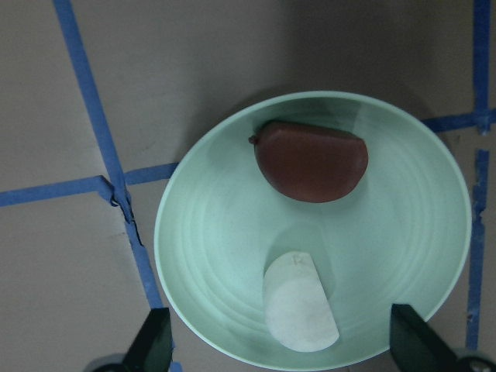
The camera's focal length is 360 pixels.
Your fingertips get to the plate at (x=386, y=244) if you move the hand 3.2 inches right, 0.3 inches up and 3.6 inches forward.
